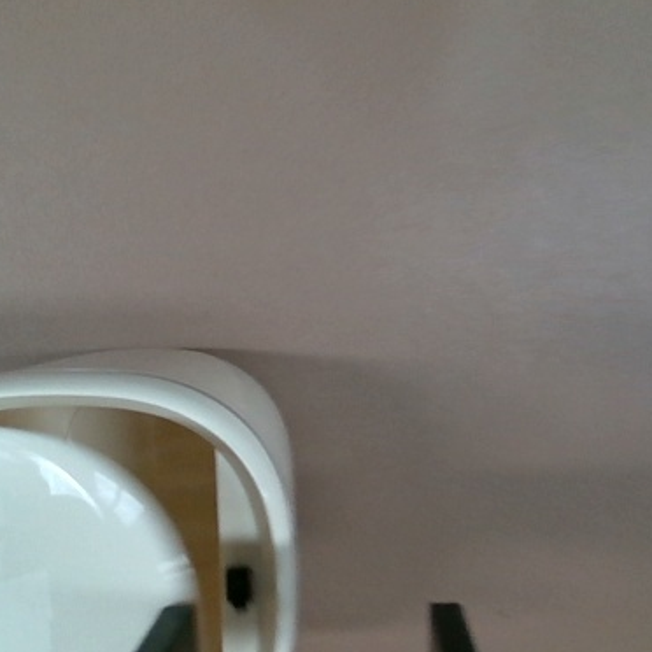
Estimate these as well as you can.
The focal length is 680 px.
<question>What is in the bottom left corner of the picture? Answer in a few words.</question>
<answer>A glossy white rounded object</answer>
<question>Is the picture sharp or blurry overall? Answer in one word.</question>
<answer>Blurry</answer>
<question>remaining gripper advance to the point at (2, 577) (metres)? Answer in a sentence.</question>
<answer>The approach depth from the fingertips to the point at (2, 577) is about 0.037 metres.</answer>
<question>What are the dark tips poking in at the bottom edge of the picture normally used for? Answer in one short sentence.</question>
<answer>They look like gripper fingertips, which are used for grasping and holding objects.</answer>
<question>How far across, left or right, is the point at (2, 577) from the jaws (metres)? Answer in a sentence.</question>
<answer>The sideways correction needed to align the end effector with the point at (2, 577) is 0.094 metres to the left.</answer>
